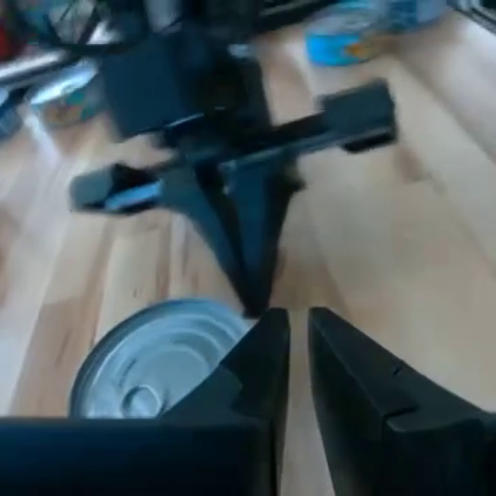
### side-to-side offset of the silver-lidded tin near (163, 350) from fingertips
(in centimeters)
left: 5.7 cm

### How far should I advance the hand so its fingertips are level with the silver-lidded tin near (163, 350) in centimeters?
8.6 cm

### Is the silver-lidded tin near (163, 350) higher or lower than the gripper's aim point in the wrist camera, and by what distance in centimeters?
down: 6.1 cm

